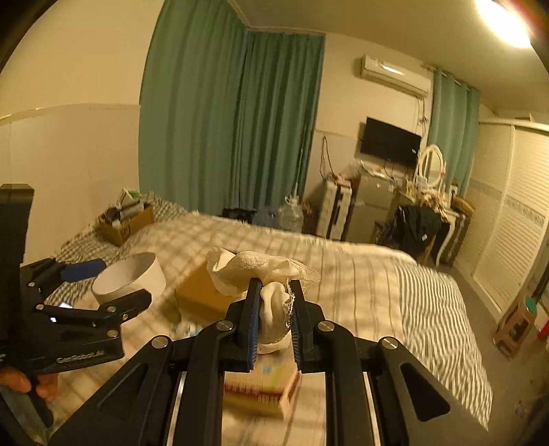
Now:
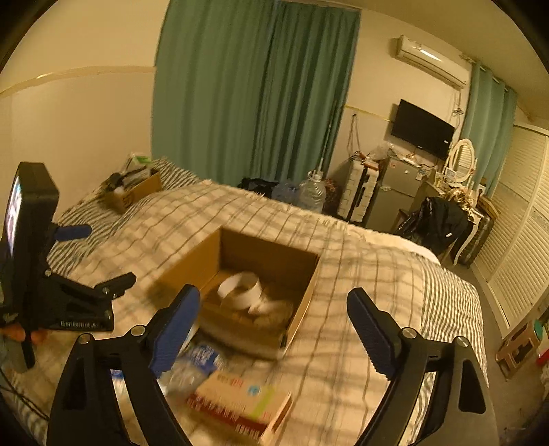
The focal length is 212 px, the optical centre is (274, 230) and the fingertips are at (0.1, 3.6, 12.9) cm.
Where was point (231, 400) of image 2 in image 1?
[250, 379]
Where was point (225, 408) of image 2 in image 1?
[246, 387]
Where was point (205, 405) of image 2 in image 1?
[229, 387]
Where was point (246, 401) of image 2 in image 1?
[262, 379]
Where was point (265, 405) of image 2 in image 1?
[278, 379]
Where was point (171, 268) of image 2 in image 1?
[177, 288]
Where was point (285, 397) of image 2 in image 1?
[293, 371]
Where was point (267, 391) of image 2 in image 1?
[278, 368]
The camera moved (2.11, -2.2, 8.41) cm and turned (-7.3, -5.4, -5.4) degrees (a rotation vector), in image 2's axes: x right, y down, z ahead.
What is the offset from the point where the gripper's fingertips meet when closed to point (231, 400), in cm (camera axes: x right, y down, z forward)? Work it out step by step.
Same point in image 1: (250, 379)
Lens distortion: too large to triangulate
Depth by eye ≈ 17.7 cm
Right of the camera ≈ -4.8 cm
Down from the camera ≈ 19.1 cm
From the fingertips = (right, down, depth) - fingertips = (-4.8, 19.1, 17.7) - (0.1, 3.6, 12.9) = (-4.9, 15.5, 4.8) cm
Between the fingers? no
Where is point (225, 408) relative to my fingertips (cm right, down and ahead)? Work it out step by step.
Same point in image 1: (246, 387)
Lens distortion: too large to triangulate
Depth by eye ≈ 16.4 cm
Right of the camera ≈ -5.3 cm
Down from the camera ≈ 19.4 cm
From the fingertips = (right, down, depth) - fingertips = (-5.3, 19.4, 16.4) - (0.1, 3.6, 12.9) = (-5.4, 15.8, 3.5) cm
Between the fingers? no
